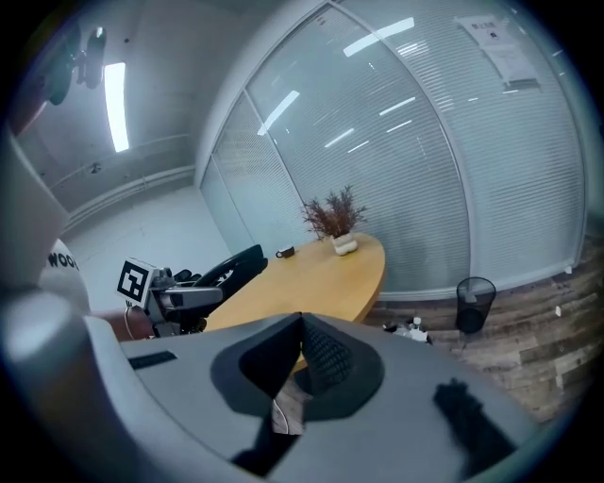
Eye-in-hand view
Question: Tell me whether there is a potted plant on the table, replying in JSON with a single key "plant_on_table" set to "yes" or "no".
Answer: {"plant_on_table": "yes"}

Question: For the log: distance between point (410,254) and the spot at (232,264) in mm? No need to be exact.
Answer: 1040 millimetres

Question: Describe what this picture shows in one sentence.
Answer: A fisheye view from a gripper shows an office room with a wooden table, a reddish plant in a white pot, glass partitions with blinds, and a black wastebasket on a wood-look floor.

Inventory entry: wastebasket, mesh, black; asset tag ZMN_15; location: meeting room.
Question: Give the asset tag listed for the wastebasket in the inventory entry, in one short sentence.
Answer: The wastebasket's asset tag is ZMN_15.

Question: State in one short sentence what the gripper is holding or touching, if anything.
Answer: The gripper does not appear to be holding anything.

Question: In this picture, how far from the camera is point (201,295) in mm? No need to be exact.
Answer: 188 millimetres

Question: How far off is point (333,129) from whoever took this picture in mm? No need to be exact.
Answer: 788 millimetres

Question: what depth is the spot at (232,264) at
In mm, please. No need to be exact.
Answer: 239 millimetres

